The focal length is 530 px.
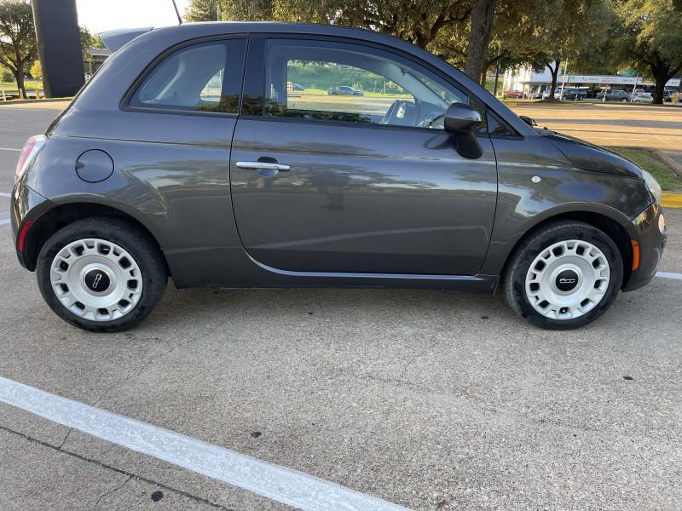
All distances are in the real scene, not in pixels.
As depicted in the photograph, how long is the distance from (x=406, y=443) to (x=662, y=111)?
3261 centimetres

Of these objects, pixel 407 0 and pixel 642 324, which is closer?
pixel 642 324

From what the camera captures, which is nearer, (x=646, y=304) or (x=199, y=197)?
(x=199, y=197)

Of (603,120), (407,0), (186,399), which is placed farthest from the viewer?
(603,120)

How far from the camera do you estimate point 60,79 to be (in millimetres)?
27609

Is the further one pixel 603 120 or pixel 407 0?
pixel 603 120

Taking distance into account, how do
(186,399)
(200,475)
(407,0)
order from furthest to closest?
(407,0) > (186,399) > (200,475)

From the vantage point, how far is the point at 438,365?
2.90 meters

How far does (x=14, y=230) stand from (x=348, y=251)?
6.45 ft

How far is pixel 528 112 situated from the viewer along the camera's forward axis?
2728 cm

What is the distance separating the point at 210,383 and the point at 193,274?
2.44 ft

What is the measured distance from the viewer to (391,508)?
6.31 feet

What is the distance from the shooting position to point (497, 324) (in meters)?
3.43

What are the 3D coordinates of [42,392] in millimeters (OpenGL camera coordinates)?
(-1466, -671, -2594)

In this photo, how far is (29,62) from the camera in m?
49.7

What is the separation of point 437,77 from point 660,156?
8763 mm

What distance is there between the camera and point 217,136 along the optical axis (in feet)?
9.73

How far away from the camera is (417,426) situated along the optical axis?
2.38 metres

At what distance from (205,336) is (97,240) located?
84cm

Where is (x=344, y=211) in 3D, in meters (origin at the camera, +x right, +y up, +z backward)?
(0.02, 0.25, -3.03)

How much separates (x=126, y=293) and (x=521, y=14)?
12.5m

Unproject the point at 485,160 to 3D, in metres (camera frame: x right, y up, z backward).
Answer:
(0.83, 0.54, -3.03)

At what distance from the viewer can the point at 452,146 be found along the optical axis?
3.02m
